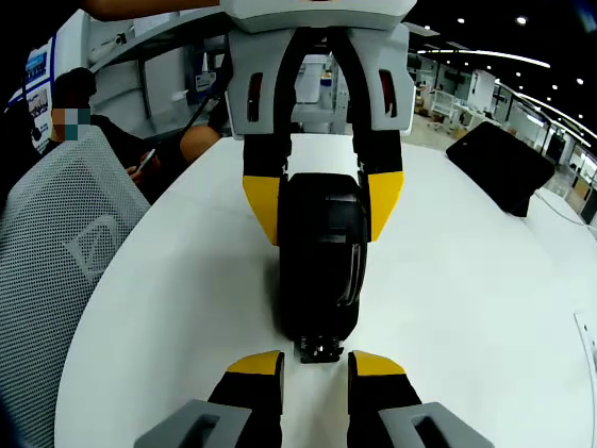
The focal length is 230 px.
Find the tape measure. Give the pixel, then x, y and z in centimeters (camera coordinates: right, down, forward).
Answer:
(319, 259), at (0.9, 1.5, 9.8)

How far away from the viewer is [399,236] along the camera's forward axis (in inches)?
8.48

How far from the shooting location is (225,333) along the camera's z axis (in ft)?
0.46

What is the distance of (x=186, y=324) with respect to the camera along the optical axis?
14.4 cm

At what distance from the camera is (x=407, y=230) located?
223mm

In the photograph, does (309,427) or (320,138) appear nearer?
(309,427)

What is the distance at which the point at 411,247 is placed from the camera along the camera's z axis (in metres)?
0.20

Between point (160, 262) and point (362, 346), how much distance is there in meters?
0.20

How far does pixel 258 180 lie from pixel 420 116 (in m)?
5.38

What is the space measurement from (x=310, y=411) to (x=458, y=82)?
6.14m

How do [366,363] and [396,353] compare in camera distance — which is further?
[396,353]

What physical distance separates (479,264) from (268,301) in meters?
0.22

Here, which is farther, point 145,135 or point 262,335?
point 145,135

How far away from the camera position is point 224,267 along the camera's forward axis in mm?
189

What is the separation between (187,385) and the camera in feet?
0.35

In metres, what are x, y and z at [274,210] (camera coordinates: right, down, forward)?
(-0.014, -0.008, 0.128)

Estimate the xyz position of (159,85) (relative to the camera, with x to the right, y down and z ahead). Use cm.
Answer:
(-136.5, -135.3, 155.7)

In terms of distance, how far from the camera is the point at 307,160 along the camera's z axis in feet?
1.19
